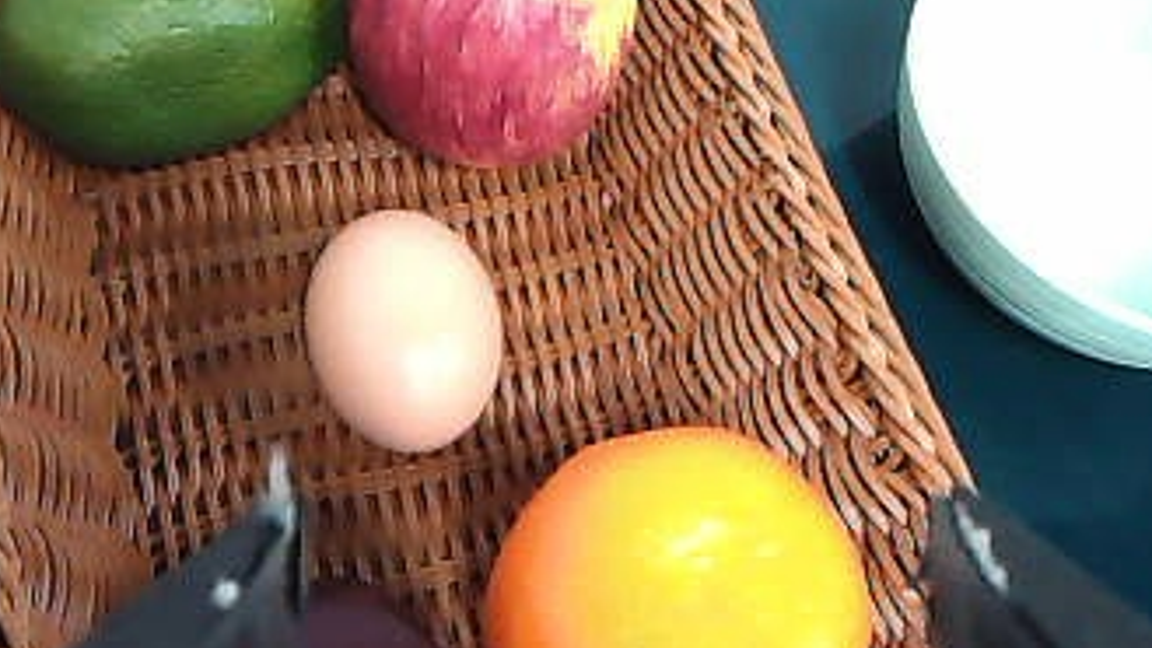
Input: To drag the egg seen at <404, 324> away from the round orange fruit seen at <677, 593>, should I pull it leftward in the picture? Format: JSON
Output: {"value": "yes"}
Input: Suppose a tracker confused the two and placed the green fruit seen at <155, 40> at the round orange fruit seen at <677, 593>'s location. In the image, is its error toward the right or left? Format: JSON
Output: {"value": "right"}
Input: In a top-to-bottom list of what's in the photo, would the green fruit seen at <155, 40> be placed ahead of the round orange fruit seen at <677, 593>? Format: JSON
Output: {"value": "yes"}
